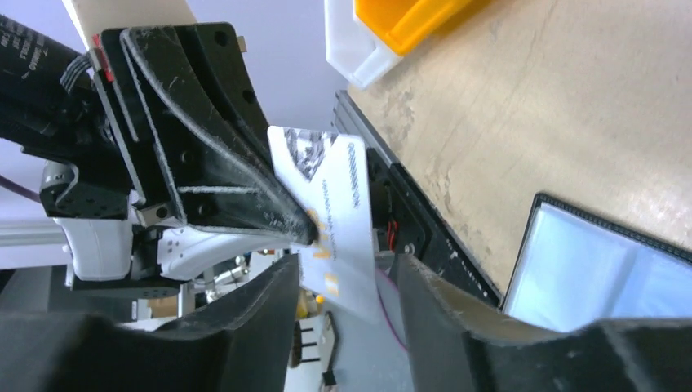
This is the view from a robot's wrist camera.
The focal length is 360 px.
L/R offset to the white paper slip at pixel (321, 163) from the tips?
Left by 1.0 cm.
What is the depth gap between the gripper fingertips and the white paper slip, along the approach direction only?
About 2.3 cm.
